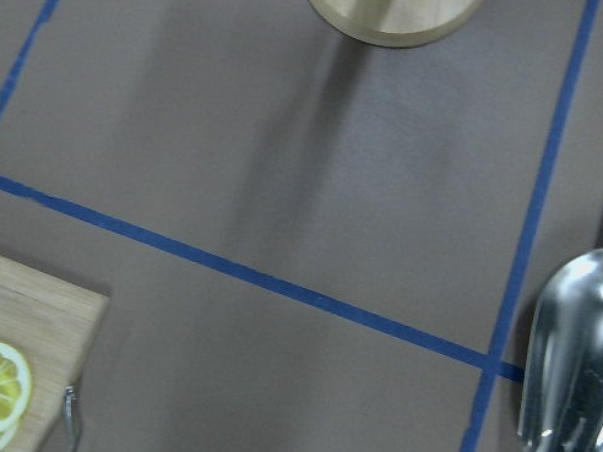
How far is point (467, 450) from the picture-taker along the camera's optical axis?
0.38 metres

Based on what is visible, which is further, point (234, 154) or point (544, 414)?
point (234, 154)

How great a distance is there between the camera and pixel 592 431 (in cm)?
35.8

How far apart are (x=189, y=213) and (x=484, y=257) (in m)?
0.21

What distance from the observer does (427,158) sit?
420 millimetres

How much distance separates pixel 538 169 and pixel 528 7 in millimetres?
132

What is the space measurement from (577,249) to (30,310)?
381mm

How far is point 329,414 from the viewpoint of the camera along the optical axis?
15.03 inches

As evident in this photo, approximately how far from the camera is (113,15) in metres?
0.44

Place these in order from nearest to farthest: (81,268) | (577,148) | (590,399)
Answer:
(590,399) < (81,268) < (577,148)

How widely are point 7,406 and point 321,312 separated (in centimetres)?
21.4

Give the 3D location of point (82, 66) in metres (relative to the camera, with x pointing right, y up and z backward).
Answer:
(-0.169, 0.123, -0.429)

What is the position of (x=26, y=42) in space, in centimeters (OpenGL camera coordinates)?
(-21.6, 14.4, -43.2)

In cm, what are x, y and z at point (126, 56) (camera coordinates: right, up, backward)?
(-13.5, 13.1, -43.1)

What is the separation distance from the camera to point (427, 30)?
16.98 inches

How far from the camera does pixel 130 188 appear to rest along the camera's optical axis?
41.0cm

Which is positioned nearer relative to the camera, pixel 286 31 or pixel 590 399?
pixel 590 399

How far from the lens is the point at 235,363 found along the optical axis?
0.39 m

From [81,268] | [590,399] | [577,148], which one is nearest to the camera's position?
[590,399]

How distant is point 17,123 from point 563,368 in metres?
0.42

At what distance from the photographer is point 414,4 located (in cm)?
43.4

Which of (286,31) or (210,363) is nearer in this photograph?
(210,363)

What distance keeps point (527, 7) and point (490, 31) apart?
0.118 feet
